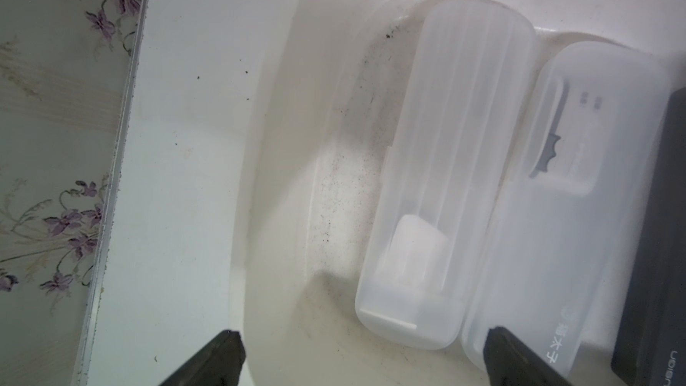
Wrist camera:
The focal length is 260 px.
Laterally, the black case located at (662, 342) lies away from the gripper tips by 7.5 inches right.
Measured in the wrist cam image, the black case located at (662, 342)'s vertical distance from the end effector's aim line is 2.6 inches down.
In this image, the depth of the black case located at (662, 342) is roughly 6.5 inches.
